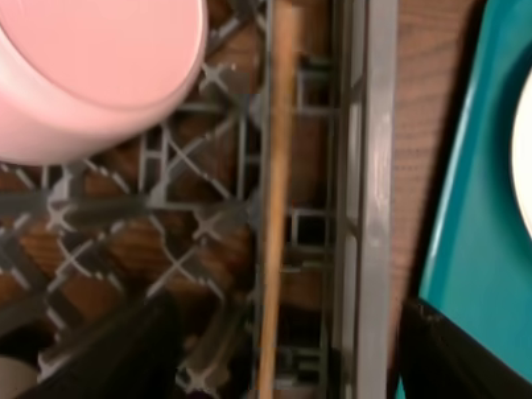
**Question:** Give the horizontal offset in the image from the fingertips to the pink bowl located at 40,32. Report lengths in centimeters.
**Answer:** Best guess: 7.5 centimeters left.

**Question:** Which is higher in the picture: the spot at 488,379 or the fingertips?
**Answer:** In the picture, the fingertips appear higher than the spot at 488,379.

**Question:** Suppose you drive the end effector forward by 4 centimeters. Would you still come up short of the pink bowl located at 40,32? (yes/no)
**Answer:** Yes.

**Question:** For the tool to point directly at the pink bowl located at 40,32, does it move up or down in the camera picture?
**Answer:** The gripper should go up.

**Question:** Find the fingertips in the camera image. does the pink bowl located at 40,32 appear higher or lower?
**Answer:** In the camera image, the pink bowl located at 40,32 appears higher than the fingertips.

